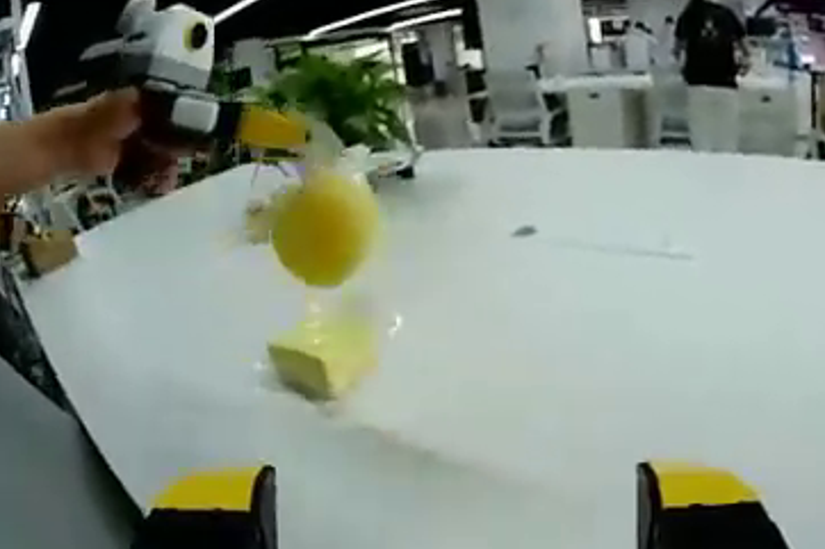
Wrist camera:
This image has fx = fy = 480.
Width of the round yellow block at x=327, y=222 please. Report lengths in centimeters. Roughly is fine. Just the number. 8
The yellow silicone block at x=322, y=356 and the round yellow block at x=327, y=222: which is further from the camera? yellow silicone block
